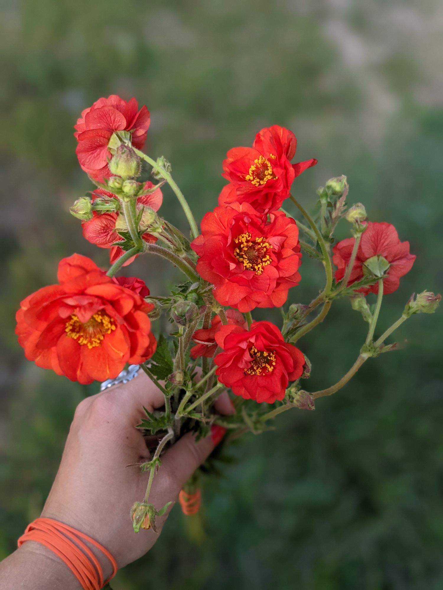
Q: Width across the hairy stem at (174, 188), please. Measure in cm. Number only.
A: 0.2
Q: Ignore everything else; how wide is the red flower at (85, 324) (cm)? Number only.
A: 4.2
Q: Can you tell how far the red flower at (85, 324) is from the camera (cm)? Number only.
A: 22.4
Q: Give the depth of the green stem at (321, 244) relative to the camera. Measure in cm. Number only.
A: 25.0
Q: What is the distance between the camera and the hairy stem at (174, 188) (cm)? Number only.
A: 25.0
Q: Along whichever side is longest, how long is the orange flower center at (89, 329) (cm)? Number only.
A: 1.6
